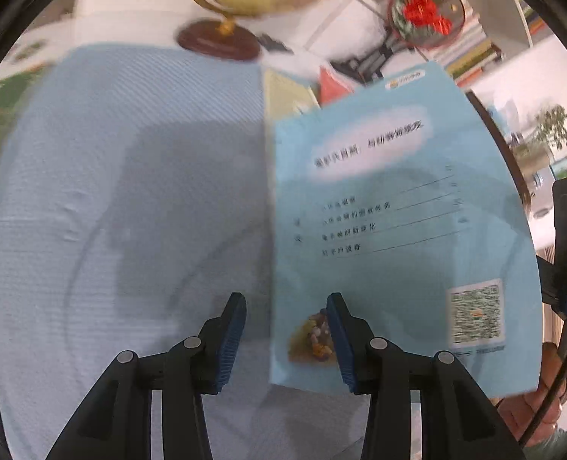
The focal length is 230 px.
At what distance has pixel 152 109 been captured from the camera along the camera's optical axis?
0.527 feet

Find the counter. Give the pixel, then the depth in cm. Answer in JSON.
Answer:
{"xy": [117, 184], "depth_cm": 13.0}

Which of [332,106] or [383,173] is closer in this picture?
[383,173]

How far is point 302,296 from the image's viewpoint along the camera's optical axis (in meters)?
0.14

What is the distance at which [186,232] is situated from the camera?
0.14 metres

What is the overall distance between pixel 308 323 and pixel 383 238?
6.4 cm

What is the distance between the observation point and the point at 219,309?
0.455ft

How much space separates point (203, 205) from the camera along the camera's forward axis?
0.16 m

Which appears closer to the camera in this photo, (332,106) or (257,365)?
(257,365)

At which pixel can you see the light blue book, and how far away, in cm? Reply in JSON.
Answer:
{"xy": [394, 229], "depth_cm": 10.9}

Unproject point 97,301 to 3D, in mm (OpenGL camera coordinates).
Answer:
(-111, -41, -101)

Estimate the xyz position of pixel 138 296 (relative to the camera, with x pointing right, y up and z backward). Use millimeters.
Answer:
(-87, -39, -116)

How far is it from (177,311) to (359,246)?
0.11 m

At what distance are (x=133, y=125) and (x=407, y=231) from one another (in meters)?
0.21

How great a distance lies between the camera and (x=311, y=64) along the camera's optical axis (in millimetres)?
361

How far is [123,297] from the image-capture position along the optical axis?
111mm

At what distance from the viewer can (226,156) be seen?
0.594 ft

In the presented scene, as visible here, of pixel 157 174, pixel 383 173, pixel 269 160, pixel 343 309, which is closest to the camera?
pixel 343 309

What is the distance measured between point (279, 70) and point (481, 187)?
0.32 metres
